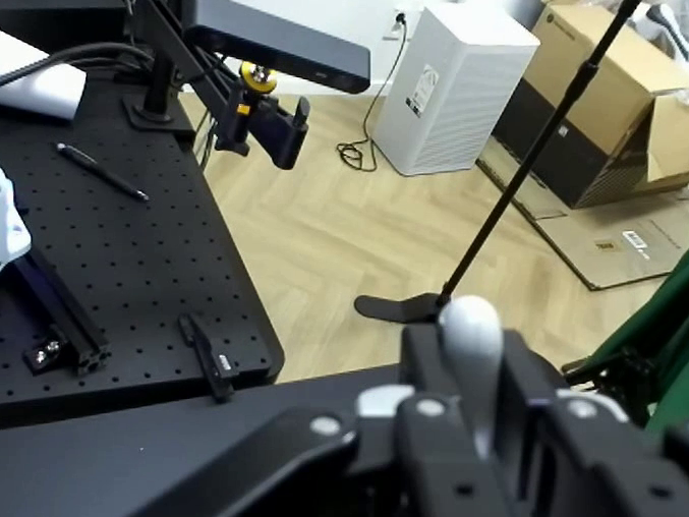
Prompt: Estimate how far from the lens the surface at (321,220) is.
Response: 218.3 centimeters.

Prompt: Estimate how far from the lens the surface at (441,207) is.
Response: 244.3 centimeters.

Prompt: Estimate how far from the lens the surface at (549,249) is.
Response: 246.7 centimeters.

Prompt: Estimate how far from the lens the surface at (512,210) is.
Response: 256.5 centimeters.

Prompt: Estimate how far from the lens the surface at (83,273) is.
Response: 76.0 centimeters.

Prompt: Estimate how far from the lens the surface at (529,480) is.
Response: 13.6 centimeters.

